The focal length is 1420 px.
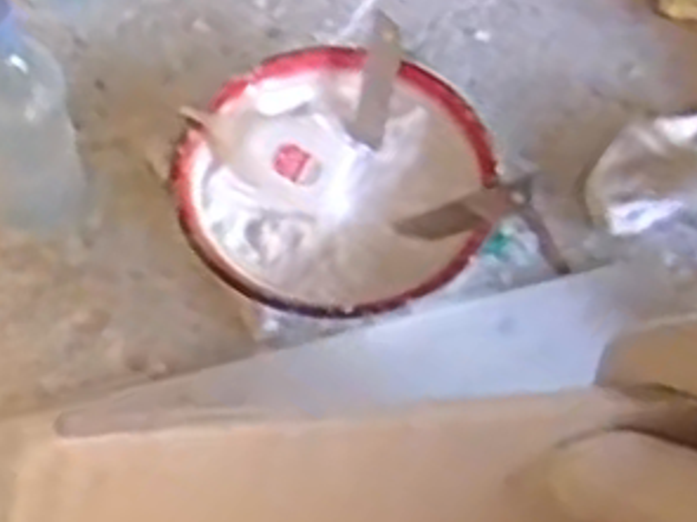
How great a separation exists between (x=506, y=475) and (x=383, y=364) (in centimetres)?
40.4

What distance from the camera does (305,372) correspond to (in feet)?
2.52

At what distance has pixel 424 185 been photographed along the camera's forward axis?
0.80 metres

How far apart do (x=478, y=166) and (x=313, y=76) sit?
11.2 cm

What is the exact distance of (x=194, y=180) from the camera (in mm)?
784

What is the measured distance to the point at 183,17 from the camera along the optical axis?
90.6cm

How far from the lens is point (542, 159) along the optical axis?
2.781 ft

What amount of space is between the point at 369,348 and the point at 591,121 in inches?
8.22

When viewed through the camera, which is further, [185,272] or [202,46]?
[202,46]

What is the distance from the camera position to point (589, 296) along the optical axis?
0.79 meters

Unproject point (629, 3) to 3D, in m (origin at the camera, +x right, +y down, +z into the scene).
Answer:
(0.181, -0.166, 0.920)

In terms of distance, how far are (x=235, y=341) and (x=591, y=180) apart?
0.744 ft

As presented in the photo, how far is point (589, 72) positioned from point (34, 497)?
2.134 ft

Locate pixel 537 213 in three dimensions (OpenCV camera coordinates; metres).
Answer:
(0.107, -0.027, 0.814)

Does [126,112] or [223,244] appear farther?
[126,112]

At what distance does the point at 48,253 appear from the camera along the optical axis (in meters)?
0.81

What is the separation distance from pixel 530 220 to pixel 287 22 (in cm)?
21.3

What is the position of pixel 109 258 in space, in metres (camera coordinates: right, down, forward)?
(-0.135, -0.001, 0.795)

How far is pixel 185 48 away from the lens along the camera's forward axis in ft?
2.92

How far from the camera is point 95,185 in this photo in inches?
32.23
